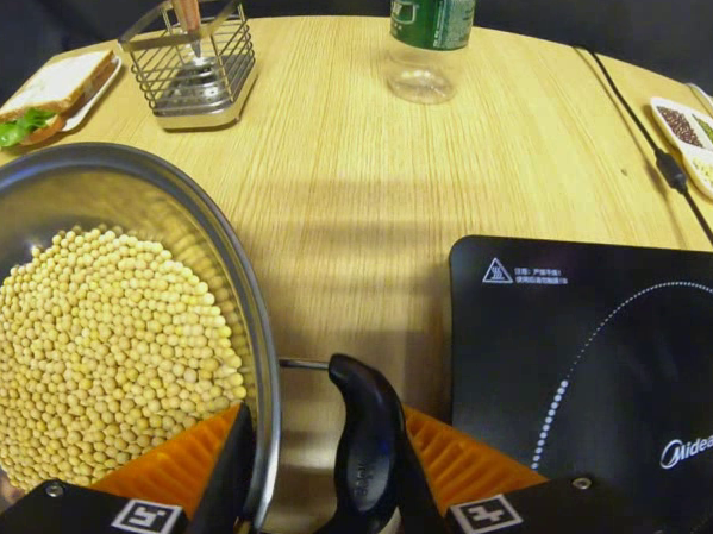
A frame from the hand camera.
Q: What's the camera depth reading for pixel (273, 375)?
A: ~10.9 centimetres
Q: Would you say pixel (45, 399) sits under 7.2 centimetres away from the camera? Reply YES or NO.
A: NO
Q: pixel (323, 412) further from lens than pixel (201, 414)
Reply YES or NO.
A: YES
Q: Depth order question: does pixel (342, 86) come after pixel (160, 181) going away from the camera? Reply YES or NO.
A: YES
